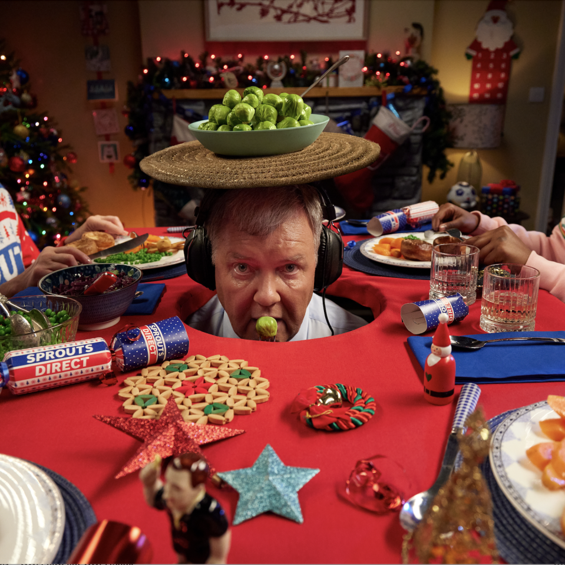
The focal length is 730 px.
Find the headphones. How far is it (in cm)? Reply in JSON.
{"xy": [205, 246], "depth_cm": 100.5}
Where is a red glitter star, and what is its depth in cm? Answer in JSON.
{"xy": [165, 436], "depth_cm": 68.4}
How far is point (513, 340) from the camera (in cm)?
85.6
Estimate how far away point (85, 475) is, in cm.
66.9
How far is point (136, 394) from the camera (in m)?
0.770
